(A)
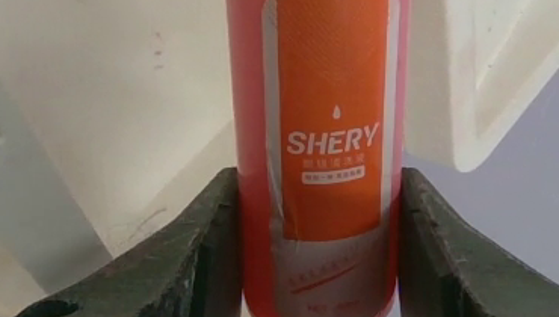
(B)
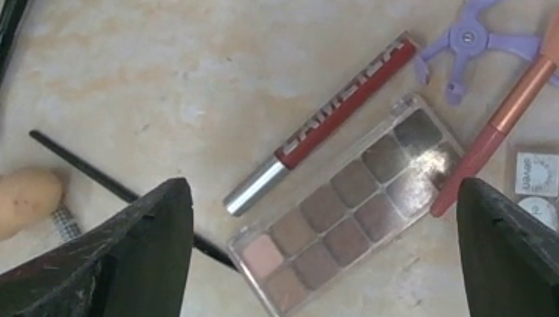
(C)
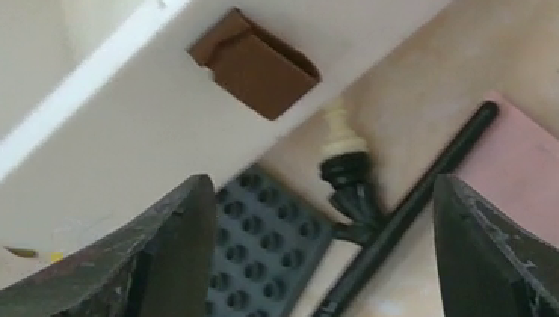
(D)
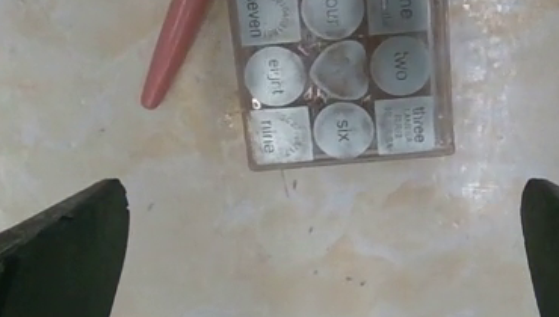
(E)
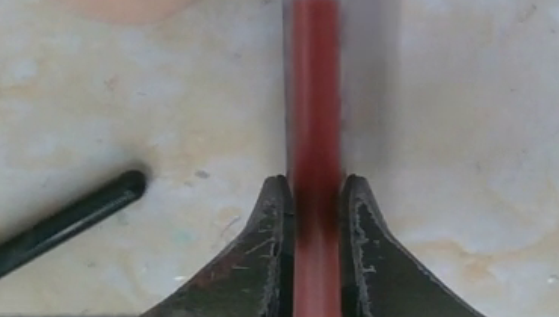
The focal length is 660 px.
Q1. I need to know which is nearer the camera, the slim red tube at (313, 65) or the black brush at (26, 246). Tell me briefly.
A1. The slim red tube, by the look of it.

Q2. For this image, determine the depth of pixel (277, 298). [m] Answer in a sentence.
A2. Pixel (277, 298) sits about 0.087 m away.

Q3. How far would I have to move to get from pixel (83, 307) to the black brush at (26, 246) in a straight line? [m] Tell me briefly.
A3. Looks like 0.028 m.

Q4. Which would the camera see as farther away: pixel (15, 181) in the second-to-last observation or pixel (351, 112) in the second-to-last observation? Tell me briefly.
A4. pixel (15, 181) in the second-to-last observation

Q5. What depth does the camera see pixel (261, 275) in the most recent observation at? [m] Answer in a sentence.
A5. Pixel (261, 275) in the most recent observation sits about 0.091 m away.

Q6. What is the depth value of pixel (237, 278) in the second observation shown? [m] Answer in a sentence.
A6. I'd estimate 0.364 m.

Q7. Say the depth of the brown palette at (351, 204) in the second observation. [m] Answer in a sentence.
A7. The brown palette at (351, 204) in the second observation sits about 0.335 m away.

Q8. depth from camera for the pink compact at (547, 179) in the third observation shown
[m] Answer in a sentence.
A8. The camera is 0.237 m from the pink compact at (547, 179) in the third observation shown.

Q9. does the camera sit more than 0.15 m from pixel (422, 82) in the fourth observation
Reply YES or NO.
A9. YES

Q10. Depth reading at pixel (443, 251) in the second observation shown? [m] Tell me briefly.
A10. About 0.323 m from the camera.

